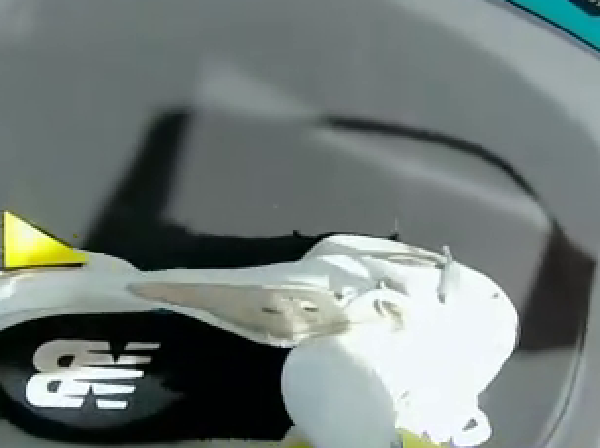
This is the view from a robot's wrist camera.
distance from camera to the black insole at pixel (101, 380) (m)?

Close to 0.147 meters.

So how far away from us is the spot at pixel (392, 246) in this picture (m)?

0.221 meters.

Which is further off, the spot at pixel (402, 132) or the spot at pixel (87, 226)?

The spot at pixel (402, 132) lies farther out.

